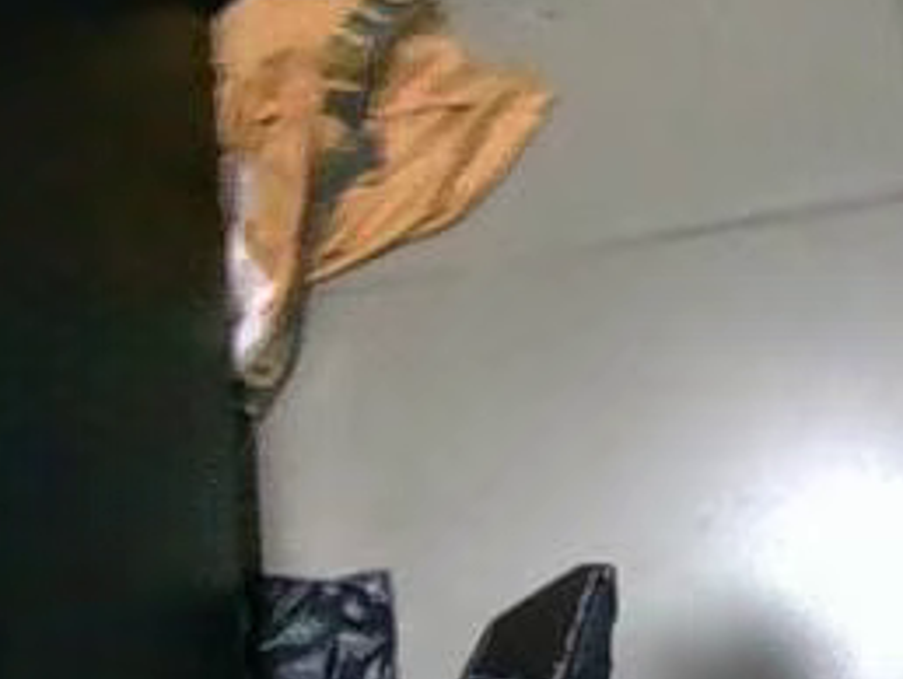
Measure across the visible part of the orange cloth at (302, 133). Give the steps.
True size ≈ 13.4 cm
Edges: (215, 37), (401, 241)
Apparent size = √((401 - 215)² + (241 - 37)²) = 276 px
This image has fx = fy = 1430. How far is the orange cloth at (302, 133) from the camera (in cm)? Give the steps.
Distance = focal length · true size / apparent size = 1430 · 13.4 / 276 = 69.4 cm
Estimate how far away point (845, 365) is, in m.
0.69
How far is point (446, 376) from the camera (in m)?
0.71
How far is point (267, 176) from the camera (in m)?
0.69
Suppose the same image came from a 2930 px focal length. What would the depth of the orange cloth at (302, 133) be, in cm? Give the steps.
Distance = focal length · true size / apparent size = 2930 · 13.4 / 276 = 142.3 cm
